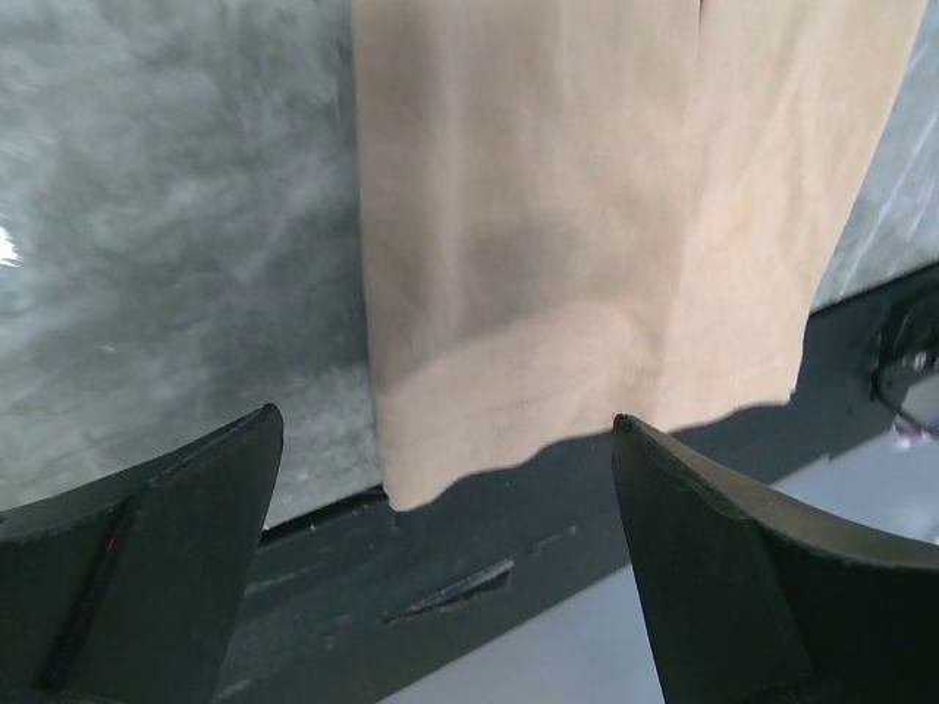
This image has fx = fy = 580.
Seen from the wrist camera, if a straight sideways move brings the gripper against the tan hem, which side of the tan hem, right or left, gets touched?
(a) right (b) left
b
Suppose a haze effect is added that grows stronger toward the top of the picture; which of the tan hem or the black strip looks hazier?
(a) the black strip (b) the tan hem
b
